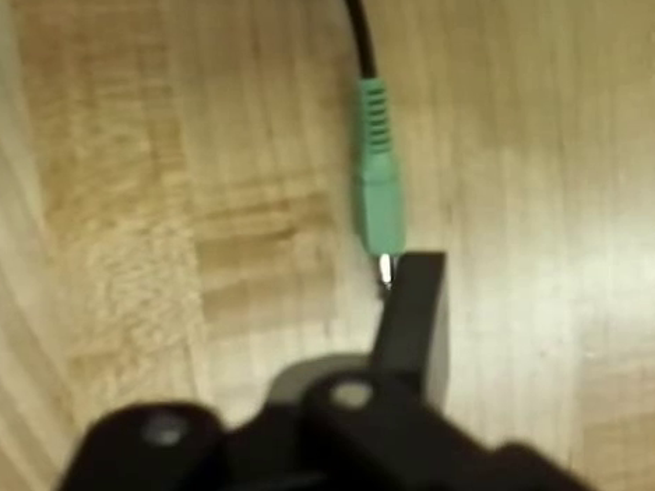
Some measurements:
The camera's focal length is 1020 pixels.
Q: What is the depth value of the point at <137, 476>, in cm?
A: 10.5
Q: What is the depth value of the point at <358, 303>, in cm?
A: 22.2
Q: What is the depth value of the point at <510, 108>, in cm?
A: 21.1
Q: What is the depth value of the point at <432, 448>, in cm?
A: 10.1
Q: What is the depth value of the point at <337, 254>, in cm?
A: 21.8
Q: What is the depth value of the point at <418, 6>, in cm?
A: 20.3
